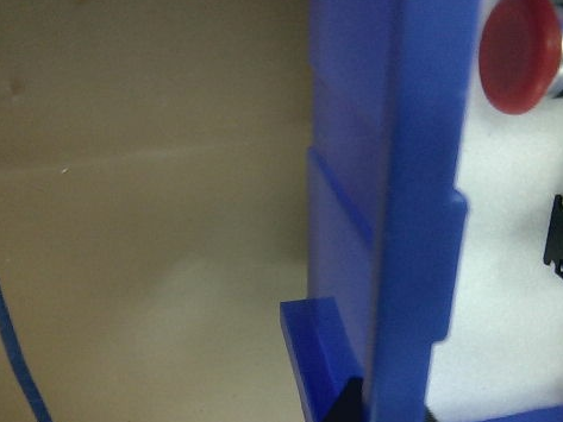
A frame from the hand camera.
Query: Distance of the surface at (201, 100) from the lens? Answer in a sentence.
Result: The scene depth at the surface at (201, 100) is 26.9 centimetres.
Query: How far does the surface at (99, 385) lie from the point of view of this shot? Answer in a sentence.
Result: From the viewpoint of this photo, the surface at (99, 385) is 34.0 centimetres away.
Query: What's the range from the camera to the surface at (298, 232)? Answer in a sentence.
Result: The surface at (298, 232) appears at a camera distance of 29.2 centimetres.
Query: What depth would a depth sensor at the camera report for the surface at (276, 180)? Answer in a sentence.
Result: The camera sees the surface at (276, 180) at a depth of 28.2 centimetres.
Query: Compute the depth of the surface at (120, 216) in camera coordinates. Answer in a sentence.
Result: The surface at (120, 216) has a depth from the camera of 29.4 centimetres.
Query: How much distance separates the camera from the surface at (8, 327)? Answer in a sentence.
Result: The camera's distance to the surface at (8, 327) comes out to 32.7 centimetres.
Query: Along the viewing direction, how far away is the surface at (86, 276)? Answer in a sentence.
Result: The range from the camera to the surface at (86, 276) is 31.0 centimetres.
